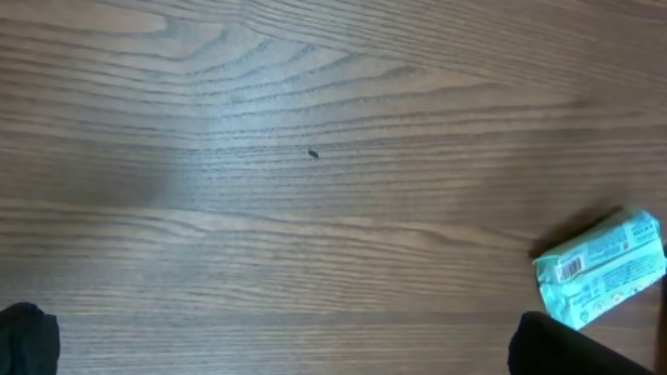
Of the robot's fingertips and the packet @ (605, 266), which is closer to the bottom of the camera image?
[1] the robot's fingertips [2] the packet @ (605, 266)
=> 1
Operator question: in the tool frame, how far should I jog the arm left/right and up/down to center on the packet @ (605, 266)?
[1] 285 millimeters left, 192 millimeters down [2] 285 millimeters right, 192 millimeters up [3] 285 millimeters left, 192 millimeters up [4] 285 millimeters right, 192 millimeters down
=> 4
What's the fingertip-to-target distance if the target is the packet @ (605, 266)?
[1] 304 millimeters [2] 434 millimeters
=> 2
